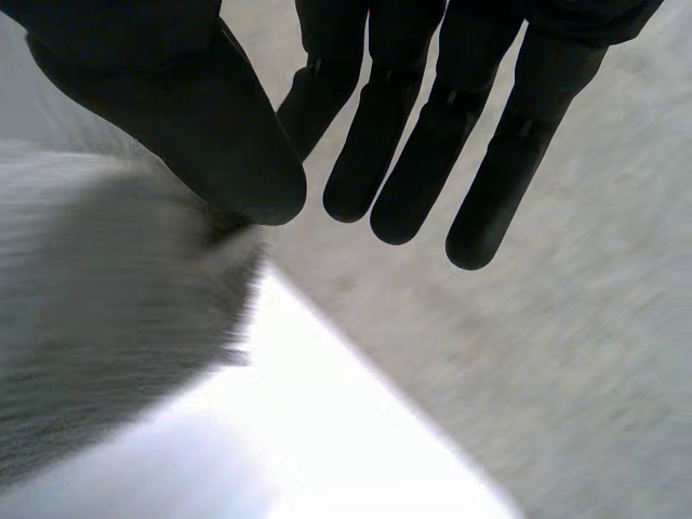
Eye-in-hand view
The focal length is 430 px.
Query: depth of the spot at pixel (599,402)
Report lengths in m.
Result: 0.596
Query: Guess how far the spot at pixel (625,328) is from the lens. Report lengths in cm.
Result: 58.0
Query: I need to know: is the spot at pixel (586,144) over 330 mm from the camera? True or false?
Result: True
